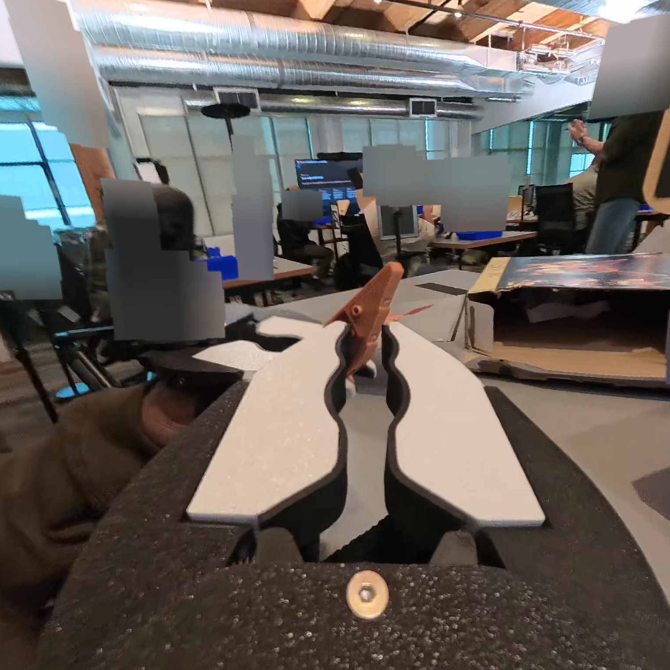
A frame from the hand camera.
**Tell me if point (600, 272) is nearer to the camera than 2.1 feet. (Y/N)**
Y

**Which is closest to the camera between point (173, 200) and point (531, 204)?**
In the depth comparison of point (173, 200) and point (531, 204), the closer one is point (173, 200).

**what is distance between point (169, 73) and point (600, 272)**
Point (600, 272) lies at a distance from point (169, 73) of about 18.5 feet.

**What is the depth value of point (169, 73)?**
The distance between the lens and point (169, 73) is 15.1 feet.

**camera to point (279, 292) distance pls**
Point (279, 292) appears at a camera distance of 14.5 feet.

**how far away is point (509, 394) from the camera in this shot**
The distance between the lens and point (509, 394) is 1.1 feet.

**How far is it from point (531, 204) over to point (141, 163)?**
Going straight from point (531, 204) to point (141, 163) covers 15.9 feet.

